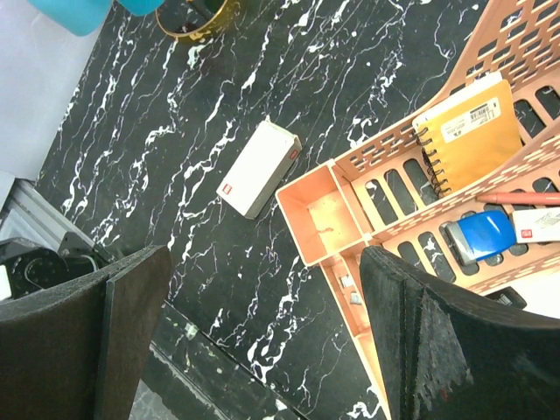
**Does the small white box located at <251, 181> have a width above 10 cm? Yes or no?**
no

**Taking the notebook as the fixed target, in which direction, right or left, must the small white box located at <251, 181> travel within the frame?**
right

